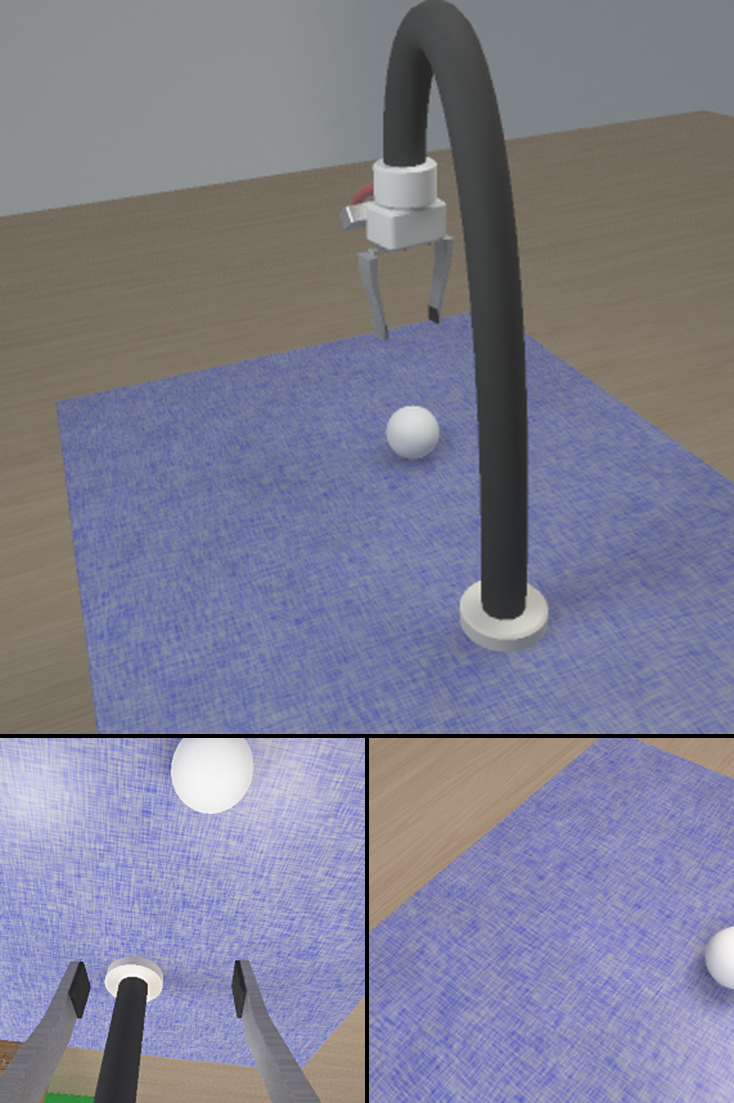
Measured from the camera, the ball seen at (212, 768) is 22.3 cm away.
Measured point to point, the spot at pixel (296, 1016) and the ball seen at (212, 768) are 46.4 cm apart.
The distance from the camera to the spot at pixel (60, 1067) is 221.0 cm.
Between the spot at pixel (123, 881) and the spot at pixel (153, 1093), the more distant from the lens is the spot at pixel (153, 1093).
